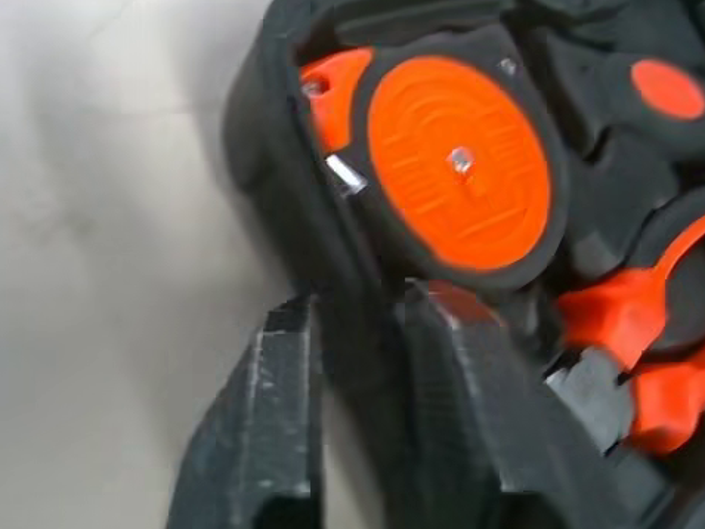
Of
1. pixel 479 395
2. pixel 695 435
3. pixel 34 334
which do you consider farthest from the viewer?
pixel 695 435

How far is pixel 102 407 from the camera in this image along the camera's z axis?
10.1cm

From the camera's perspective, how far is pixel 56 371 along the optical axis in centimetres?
9.9

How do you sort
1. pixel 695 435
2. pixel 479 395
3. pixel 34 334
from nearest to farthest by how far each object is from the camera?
pixel 479 395, pixel 34 334, pixel 695 435

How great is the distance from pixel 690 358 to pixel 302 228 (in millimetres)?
113

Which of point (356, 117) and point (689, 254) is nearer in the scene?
point (356, 117)

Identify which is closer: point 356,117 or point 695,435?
point 356,117

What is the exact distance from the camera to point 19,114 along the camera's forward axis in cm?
11.2

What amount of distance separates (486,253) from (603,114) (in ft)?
0.223

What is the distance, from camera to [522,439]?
6.2cm

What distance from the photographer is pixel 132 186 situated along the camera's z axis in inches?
4.62

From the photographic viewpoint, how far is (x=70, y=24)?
12.4 centimetres

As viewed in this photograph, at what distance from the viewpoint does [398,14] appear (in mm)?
137

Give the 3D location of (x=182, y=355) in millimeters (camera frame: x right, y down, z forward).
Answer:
(-33, 17, 110)

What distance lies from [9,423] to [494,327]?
79 mm

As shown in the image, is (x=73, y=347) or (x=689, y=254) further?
(x=689, y=254)

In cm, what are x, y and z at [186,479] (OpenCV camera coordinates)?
(-1.8, 2.4, 6.2)

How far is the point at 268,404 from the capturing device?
0.066 m

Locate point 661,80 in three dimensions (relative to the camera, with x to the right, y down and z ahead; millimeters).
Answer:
(91, -54, 180)

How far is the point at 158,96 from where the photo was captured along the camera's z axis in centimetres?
12.7

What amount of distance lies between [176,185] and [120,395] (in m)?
0.045

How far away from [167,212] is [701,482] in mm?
142

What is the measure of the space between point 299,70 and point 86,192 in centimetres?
4.9
